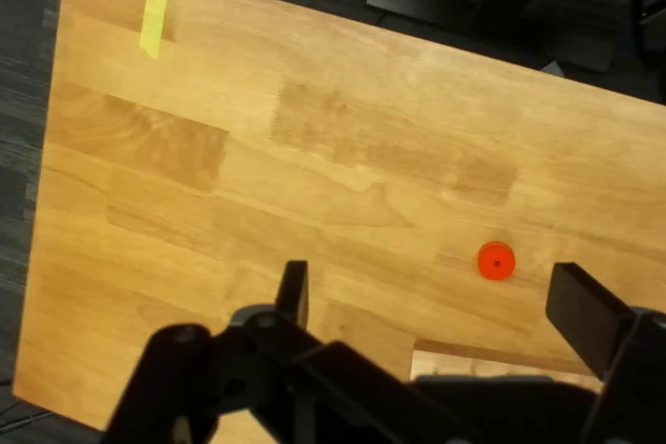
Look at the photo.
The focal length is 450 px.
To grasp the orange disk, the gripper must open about 0.036 metres.
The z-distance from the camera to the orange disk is 0.474 metres.
